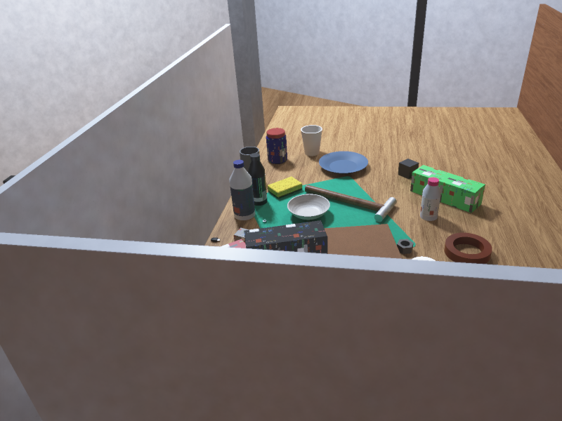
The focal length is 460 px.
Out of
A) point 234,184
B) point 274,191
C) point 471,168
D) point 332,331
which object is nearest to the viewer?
point 332,331

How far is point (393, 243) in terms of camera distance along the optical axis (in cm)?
122.2

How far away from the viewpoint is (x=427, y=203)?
132.9 cm

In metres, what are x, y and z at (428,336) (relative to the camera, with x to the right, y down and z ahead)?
(0.147, 0.125, 0.459)

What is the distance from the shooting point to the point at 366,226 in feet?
4.257

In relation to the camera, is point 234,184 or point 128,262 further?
point 234,184

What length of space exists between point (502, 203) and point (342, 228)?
20.65 inches

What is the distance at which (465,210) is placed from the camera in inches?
54.65

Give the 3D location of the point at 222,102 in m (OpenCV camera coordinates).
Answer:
(-0.261, -0.479, 2.054)

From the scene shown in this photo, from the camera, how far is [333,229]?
129.5 cm

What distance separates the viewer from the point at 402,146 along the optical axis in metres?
1.791

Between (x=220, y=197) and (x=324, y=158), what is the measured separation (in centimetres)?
60.1

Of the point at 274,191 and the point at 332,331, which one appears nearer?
the point at 332,331

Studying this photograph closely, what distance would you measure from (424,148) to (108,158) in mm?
1157

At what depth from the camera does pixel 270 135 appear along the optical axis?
166.6cm

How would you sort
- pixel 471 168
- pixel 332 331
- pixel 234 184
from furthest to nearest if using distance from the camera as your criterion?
pixel 471 168 → pixel 234 184 → pixel 332 331

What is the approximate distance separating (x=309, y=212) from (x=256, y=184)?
0.186 metres

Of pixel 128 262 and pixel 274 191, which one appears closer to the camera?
pixel 128 262

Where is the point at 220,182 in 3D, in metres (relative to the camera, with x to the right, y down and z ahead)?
(-0.271, -0.125, 2.090)

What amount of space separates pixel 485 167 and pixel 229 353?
1.369 m

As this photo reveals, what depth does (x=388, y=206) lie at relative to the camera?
1.388m

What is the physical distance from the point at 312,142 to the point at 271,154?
165 millimetres

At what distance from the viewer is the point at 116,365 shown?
58.1 cm
